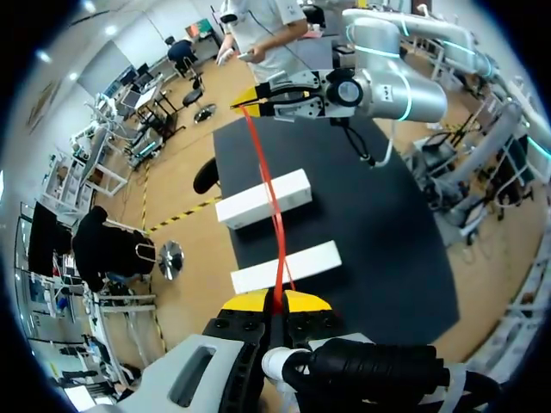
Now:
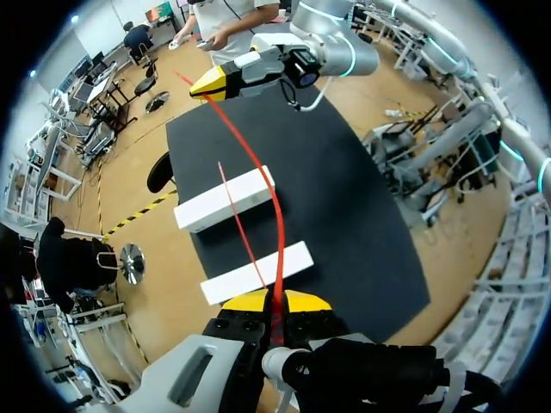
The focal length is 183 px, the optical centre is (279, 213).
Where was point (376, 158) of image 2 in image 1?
[417, 172]
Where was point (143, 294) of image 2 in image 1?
[176, 289]
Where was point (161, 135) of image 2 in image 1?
[208, 143]
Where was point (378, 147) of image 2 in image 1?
[419, 161]
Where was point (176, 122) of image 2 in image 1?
[223, 130]
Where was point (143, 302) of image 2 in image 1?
[175, 296]
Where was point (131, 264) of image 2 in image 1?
[169, 260]
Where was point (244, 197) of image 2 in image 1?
[281, 196]
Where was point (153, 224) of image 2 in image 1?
[196, 226]
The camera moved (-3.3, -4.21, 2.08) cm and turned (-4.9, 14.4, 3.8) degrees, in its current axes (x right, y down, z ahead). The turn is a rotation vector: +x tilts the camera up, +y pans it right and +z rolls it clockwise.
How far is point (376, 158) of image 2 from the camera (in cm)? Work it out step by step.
In image 1: (417, 172)
Lens distortion: too large to triangulate
Depth by eye ~ 125.5 cm
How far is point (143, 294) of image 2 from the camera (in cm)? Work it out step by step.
In image 1: (176, 289)
Lens distortion: too large to triangulate
Depth by eye ~ 117.7 cm
